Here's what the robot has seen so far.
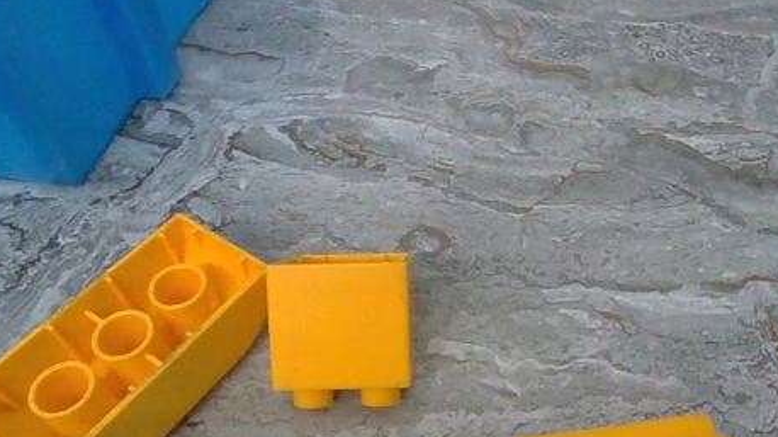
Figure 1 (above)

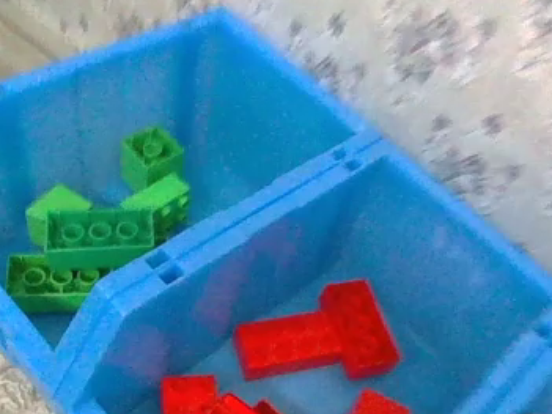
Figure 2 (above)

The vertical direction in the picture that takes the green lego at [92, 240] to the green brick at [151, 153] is up.
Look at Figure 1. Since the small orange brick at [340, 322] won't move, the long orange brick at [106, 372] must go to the right in the image to meet it.
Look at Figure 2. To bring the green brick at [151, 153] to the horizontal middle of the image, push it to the right.
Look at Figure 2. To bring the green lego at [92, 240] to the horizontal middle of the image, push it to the right.
